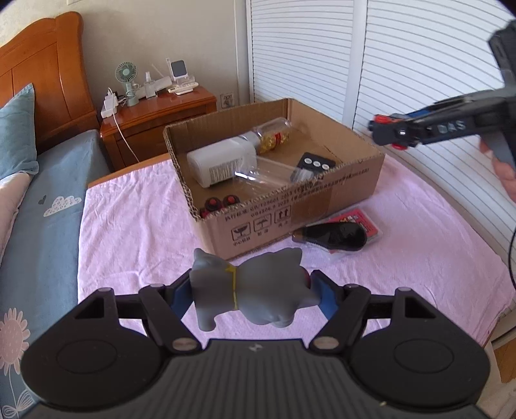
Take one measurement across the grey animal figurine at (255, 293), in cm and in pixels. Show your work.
True size ≈ 3.9 cm
Opposite edges: (253, 257), (257, 325)
Apparent size = √((257 − 253)² + (325 − 257)²) = 68 px
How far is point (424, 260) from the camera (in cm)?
24.9
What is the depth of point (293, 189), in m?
0.236
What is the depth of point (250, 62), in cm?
114.7
